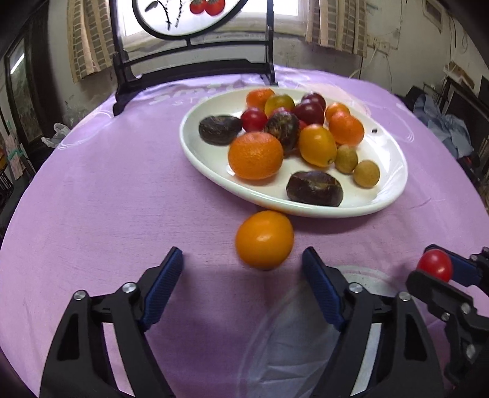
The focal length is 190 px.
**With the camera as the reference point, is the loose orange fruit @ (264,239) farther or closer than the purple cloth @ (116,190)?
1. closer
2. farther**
1.

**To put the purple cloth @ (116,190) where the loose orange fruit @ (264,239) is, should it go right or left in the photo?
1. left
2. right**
2.

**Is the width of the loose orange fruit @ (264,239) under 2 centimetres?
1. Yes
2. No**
2.

